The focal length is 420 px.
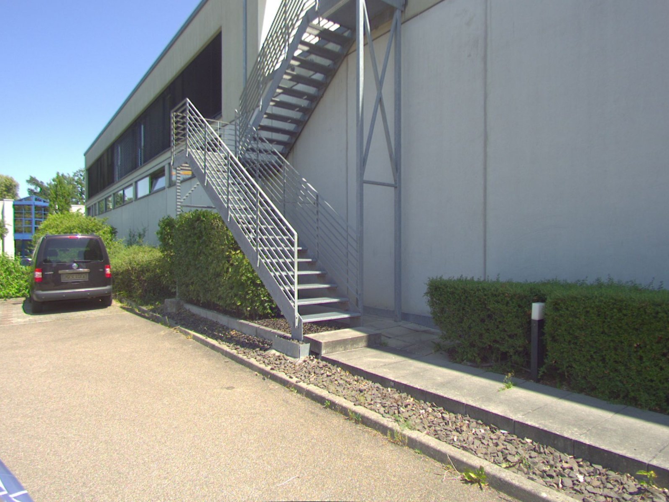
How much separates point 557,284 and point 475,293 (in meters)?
1.10

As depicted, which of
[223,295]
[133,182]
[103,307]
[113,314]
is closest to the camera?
[223,295]

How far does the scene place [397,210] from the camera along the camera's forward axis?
6711 mm

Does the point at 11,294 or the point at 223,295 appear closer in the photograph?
the point at 223,295

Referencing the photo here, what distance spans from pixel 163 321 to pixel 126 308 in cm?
266

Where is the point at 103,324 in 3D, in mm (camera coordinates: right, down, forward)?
(-4750, 1464, 8357)

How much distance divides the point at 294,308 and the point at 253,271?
105 centimetres

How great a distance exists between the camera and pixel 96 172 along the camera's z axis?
30.6m

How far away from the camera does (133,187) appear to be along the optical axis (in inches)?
836

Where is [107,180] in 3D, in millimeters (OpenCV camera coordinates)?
(-15555, -4718, 27816)

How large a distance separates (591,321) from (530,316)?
0.59 m

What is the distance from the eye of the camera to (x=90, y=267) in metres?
9.84

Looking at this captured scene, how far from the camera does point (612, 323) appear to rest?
354cm

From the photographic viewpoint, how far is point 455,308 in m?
4.63

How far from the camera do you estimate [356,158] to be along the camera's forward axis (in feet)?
20.6

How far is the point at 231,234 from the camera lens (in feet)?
21.9

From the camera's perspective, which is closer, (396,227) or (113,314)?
(396,227)

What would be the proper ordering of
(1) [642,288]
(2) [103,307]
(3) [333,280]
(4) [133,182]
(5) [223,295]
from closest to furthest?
(1) [642,288]
(3) [333,280]
(5) [223,295]
(2) [103,307]
(4) [133,182]

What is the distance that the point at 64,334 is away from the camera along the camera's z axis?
769cm

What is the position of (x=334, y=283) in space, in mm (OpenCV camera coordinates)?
(0, 474, 6277)

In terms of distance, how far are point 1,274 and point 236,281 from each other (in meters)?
10.3

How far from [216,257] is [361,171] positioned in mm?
2962
